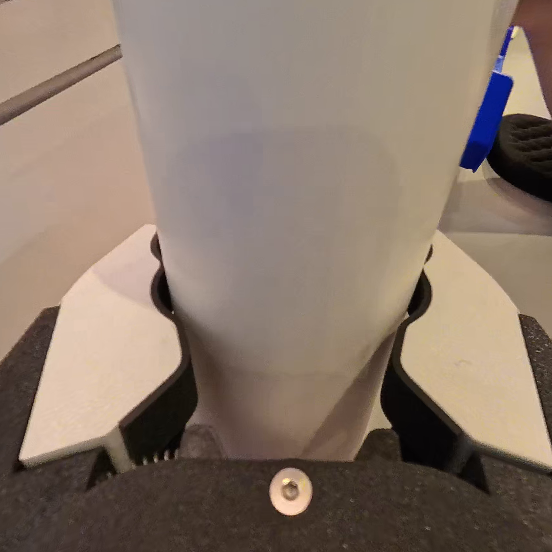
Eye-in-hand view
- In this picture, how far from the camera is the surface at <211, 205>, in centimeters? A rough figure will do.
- 6 centimeters
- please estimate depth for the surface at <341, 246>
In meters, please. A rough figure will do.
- 0.06 meters
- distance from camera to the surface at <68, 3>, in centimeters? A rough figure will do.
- 42 centimeters
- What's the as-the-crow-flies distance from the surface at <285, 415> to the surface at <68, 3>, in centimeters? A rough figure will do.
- 56 centimeters
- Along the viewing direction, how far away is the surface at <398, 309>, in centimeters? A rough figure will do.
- 9 centimeters
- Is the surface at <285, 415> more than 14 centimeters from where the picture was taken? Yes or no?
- no
